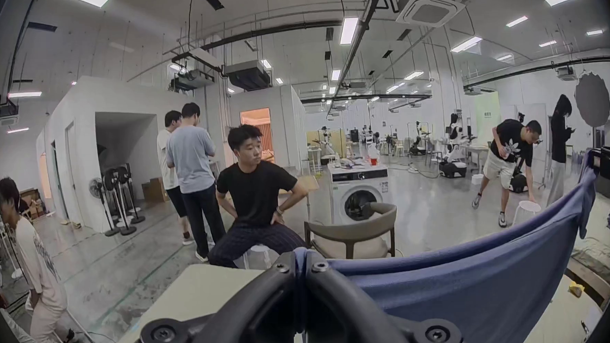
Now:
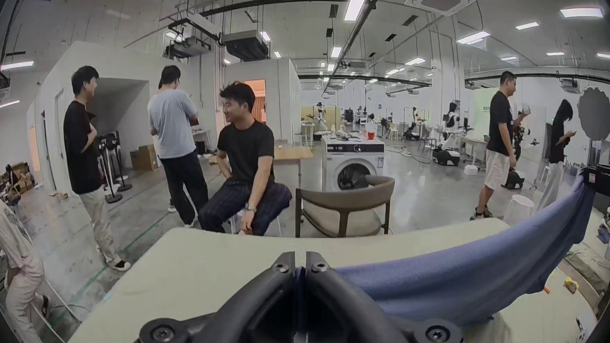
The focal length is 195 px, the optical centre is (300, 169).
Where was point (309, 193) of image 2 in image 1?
[317, 226]
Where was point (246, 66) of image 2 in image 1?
[249, 95]
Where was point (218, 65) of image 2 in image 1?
[222, 96]
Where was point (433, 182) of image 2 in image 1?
[441, 197]
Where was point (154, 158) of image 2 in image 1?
[164, 190]
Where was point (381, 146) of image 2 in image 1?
[384, 171]
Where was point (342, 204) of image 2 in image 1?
[347, 235]
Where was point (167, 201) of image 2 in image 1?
[180, 234]
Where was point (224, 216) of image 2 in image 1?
[235, 255]
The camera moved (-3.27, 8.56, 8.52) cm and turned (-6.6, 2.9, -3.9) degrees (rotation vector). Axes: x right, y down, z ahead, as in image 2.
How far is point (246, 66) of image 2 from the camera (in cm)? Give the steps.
Match in image 1: (249, 95)
Lens distortion: too large to triangulate
Estimated depth ~ 604.6 cm
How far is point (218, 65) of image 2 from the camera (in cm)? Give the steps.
Match in image 1: (222, 96)
Lens distortion: too large to triangulate
Estimated depth ~ 555.8 cm
